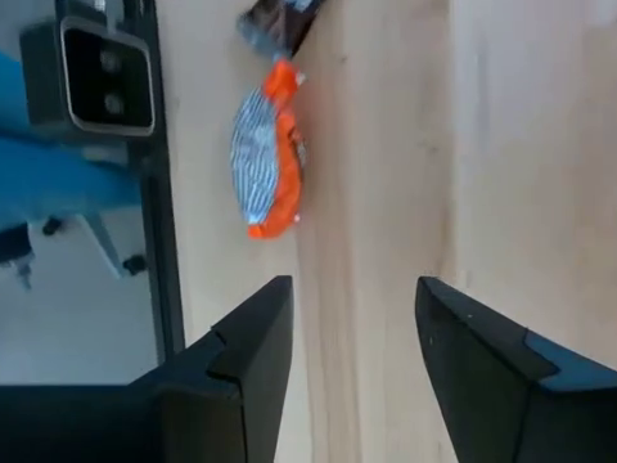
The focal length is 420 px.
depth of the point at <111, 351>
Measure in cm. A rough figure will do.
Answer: 144
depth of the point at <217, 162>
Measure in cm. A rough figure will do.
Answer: 21
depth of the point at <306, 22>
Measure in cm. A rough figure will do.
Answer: 17
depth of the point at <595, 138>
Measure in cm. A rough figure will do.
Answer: 14
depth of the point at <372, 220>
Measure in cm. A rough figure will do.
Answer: 18
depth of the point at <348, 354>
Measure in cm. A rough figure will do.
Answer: 19
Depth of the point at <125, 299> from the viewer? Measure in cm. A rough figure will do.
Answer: 137
